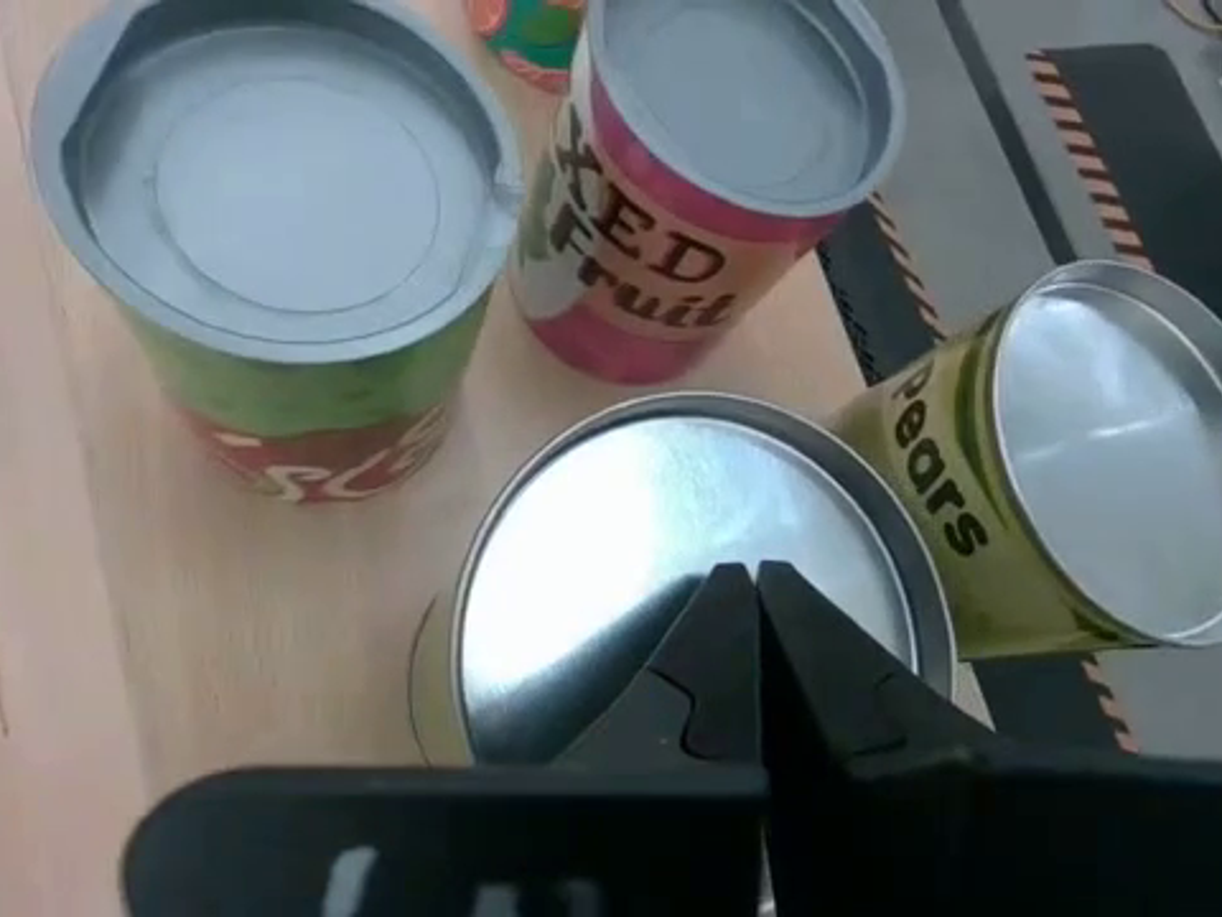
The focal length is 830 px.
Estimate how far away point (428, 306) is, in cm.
12.1
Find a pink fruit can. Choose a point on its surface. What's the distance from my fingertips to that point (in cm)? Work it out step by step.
Where the fingertips would meet: at (740, 602), depth ~ 10.9 cm
Pink fruit can: at (714, 128), depth ~ 14.7 cm
Ahead = object depth - fingertip depth = 14.7 - 10.9 = 3.8 cm
Right of the fingertips ~ -0.1 cm
Down from the fingertips ~ -7.8 cm
Total distance = sqrt(ahead**2 + right**2 + down**2) = sqrt(3.8**2 + (-0.1)**2 + (-7.8)**2) = 8.7 cm
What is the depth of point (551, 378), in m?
0.205
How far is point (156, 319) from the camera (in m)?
0.109
